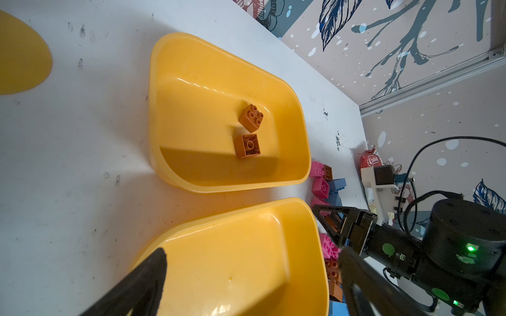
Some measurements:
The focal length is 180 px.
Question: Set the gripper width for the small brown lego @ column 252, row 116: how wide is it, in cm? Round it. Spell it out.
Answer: Four centimetres.

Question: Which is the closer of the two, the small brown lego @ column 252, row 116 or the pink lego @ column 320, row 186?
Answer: The small brown lego.

